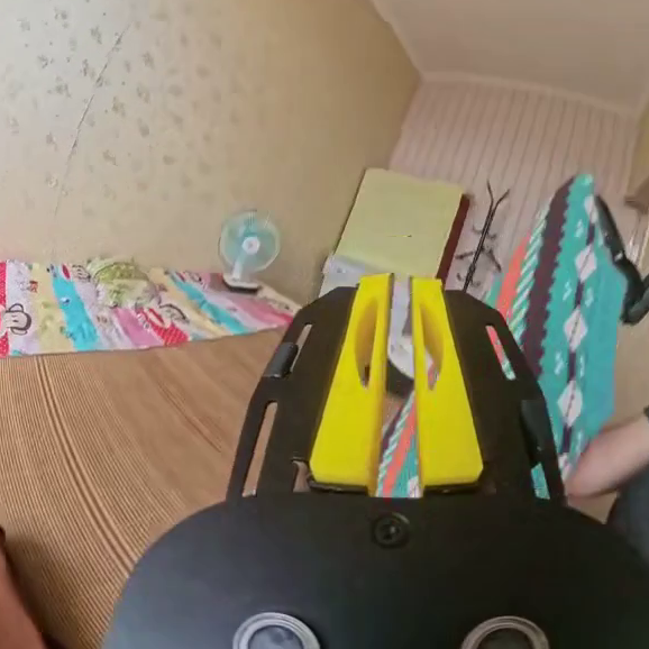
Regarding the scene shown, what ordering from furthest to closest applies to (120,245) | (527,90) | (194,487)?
1. (527,90)
2. (120,245)
3. (194,487)

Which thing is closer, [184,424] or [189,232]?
[184,424]

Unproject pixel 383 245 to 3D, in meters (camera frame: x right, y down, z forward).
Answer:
(0.589, -0.807, 3.130)

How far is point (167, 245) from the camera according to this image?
6.553 feet

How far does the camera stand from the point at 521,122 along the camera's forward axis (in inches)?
101.49

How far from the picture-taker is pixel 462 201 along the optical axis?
2.757m

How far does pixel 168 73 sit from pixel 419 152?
2.834 metres

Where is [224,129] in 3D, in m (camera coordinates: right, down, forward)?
(-0.764, -1.291, 1.912)

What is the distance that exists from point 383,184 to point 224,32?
2.169m

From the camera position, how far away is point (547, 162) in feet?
8.115

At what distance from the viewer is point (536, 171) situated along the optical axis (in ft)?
8.372

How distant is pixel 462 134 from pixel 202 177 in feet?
9.359

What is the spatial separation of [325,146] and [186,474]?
2810 mm

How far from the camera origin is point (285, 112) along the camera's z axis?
2.195 meters

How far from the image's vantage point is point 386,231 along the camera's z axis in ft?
10.207

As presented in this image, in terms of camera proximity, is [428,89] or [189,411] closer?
[189,411]

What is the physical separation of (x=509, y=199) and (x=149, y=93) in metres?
3.285

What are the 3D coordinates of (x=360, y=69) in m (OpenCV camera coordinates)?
(0.221, -2.493, 2.476)

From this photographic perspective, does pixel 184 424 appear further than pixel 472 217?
No

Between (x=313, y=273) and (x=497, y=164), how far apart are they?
235.2cm

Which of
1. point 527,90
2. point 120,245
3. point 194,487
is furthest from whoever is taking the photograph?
point 527,90

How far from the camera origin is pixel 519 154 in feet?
8.644

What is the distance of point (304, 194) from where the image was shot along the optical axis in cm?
277.0
